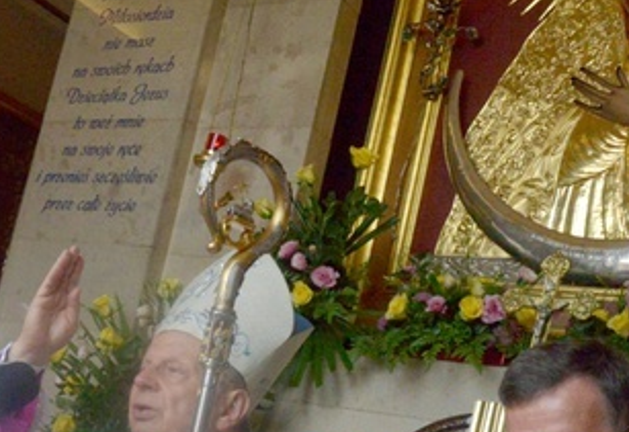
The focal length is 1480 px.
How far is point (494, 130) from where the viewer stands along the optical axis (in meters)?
5.73

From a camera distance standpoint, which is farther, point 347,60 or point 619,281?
point 347,60

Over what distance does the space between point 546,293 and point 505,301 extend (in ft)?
2.39

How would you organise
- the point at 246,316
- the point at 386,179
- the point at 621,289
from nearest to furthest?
the point at 246,316 → the point at 621,289 → the point at 386,179

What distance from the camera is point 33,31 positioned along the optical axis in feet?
34.5

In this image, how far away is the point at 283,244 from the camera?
5.45 metres

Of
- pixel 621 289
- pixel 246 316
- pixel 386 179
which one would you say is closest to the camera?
pixel 246 316

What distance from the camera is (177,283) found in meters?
5.48

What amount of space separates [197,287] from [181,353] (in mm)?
279

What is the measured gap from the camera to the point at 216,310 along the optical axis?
2808 millimetres

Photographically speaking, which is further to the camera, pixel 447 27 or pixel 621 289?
pixel 447 27

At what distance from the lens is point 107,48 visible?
677 cm

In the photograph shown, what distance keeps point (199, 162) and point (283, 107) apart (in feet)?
1.52

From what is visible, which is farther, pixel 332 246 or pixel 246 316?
pixel 332 246

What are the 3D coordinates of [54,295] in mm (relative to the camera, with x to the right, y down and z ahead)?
(-545, 167, 3082)

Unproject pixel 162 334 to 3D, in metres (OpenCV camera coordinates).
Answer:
(-0.33, 0.26, 3.24)

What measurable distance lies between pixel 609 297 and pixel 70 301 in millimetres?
2347

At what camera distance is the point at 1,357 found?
3.20 meters

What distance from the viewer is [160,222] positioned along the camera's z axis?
6158 millimetres

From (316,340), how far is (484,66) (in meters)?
1.37

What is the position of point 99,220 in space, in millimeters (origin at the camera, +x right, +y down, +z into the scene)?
(-925, 19, 6352)

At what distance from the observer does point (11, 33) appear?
10.3 m

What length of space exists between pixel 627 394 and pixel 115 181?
4.03 metres
